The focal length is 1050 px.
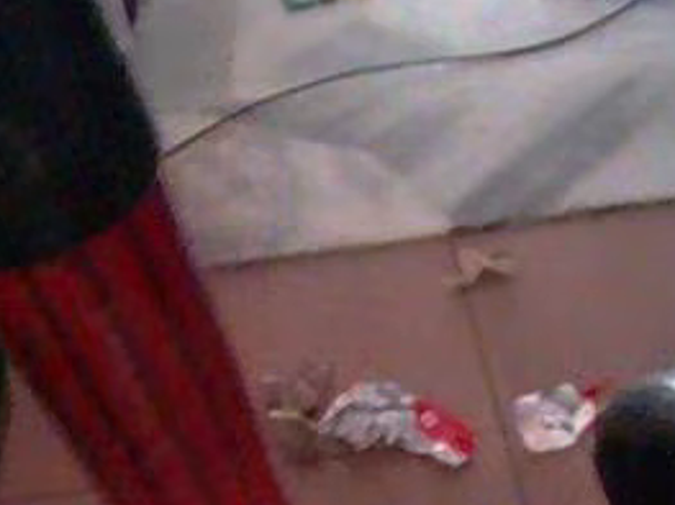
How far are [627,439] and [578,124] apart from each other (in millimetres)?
1242

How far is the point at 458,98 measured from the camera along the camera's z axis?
136.6 cm

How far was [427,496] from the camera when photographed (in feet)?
3.126

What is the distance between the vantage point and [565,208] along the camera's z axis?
120.4 cm

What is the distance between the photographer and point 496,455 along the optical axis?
978 millimetres

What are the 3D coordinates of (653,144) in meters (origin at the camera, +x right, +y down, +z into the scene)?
(0.358, -0.120, 1.264)

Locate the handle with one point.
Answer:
(188, 467)

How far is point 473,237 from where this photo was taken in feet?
3.892

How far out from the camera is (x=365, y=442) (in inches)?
39.20

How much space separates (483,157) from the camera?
1282 mm

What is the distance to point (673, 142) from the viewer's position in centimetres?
126.4

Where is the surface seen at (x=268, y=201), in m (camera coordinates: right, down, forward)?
(-0.084, -0.060, 1.265)
